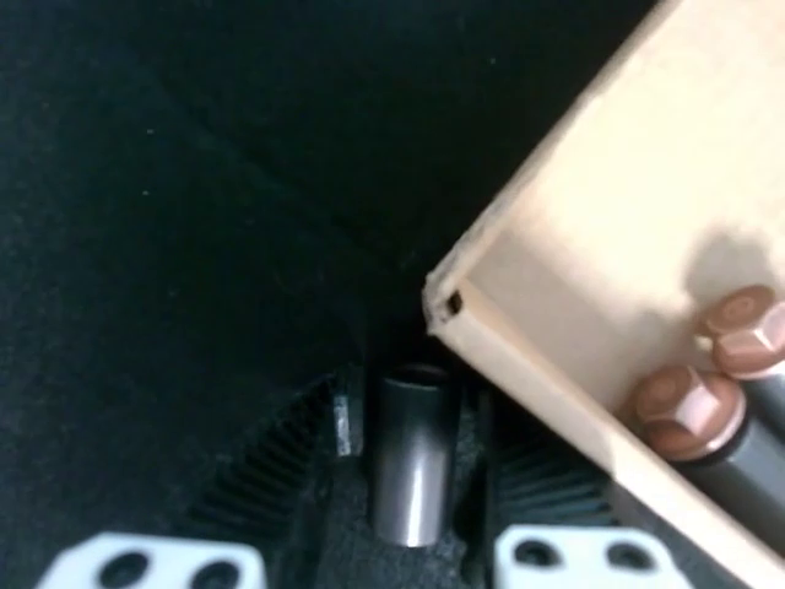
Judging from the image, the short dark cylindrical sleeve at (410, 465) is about 3.7 cm long.
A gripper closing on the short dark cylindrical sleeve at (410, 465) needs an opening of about 1.6 cm.
